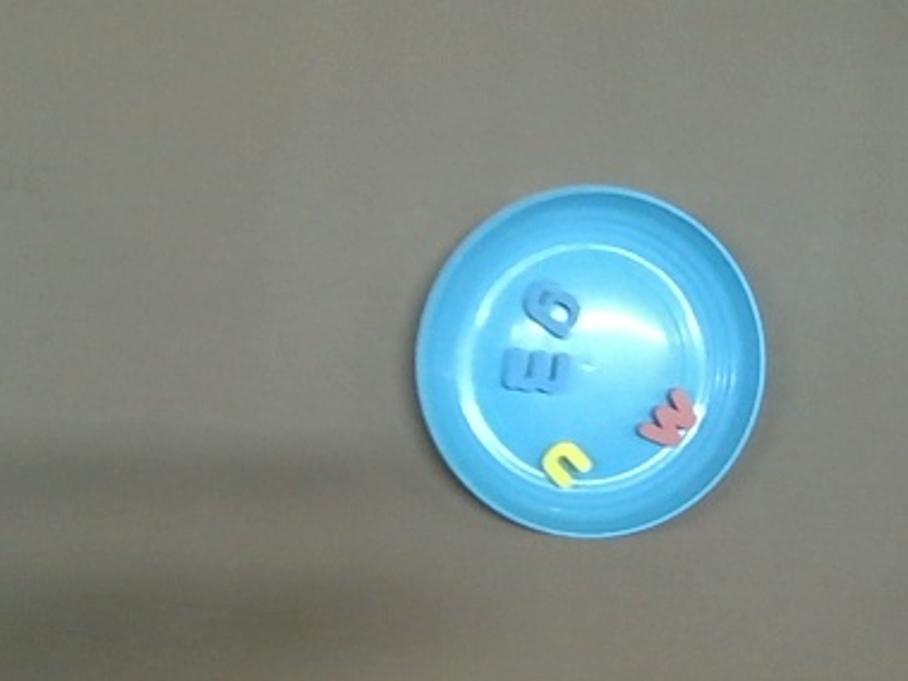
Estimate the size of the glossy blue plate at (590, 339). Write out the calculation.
Real size: about 19.6 cm
Opposite edges: (590, 188), (590, 535)
Size in pixels = 535 - 188 = 347 px
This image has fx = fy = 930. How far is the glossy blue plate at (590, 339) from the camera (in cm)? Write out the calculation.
Depth = focal length * real size / size in pixels = 930 * 19.6 / 347 = 52.5 cm
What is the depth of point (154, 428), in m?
0.532
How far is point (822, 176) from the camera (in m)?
0.540
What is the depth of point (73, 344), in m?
0.525
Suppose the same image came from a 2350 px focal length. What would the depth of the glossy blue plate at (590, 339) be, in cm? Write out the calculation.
Depth = focal length * real size / size in pixels = 2350 * 19.6 / 347 = 132.7 cm
